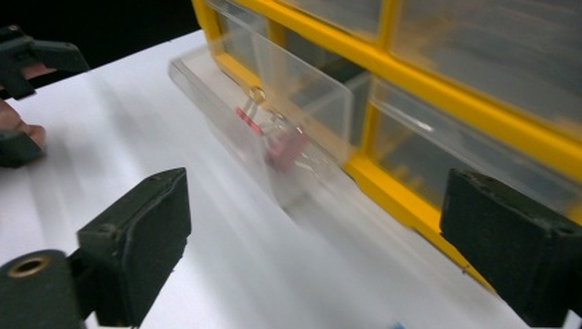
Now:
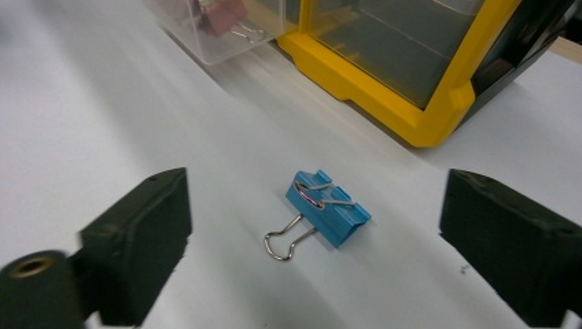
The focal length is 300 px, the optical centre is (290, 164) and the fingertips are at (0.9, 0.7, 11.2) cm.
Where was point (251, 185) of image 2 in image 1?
out of view
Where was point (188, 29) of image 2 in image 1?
[256, 164]
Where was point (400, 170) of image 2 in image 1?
[473, 311]
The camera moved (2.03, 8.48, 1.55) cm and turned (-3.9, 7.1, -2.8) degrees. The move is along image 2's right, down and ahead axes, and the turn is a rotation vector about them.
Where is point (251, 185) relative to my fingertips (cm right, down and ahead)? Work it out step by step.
Match in image 1: out of view, so can't triangulate
Depth ~ 18.1 cm
Right of the camera = (x - centre x) * depth / focal length = (251 - 290) * 18.1 / 300 = -2.4 cm
Down from the camera = (y - centre y) * depth / focal length = (185 - 164) * 18.1 / 300 = 1.3 cm
Offset = (right, down, depth) - fingertips = (-2.4, 1.3, 18.1) - (0.9, 0.7, 11.2) = (-3.3, 0.6, 6.9) cm
Between the fingers? no
